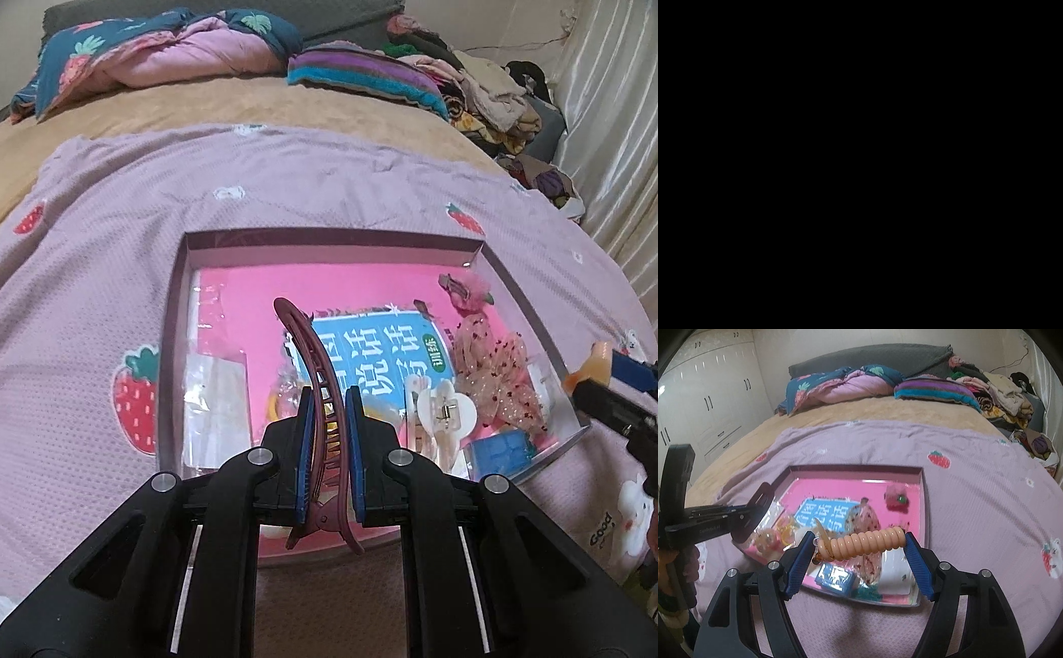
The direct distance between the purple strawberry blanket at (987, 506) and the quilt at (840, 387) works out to 120.7 cm.
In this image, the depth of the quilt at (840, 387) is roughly 98.1 cm.
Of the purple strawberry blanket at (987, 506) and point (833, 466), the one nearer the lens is the purple strawberry blanket at (987, 506).
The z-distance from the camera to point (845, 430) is 51.2 cm.
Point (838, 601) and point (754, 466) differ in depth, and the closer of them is point (838, 601).
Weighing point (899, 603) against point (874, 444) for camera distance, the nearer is point (899, 603).
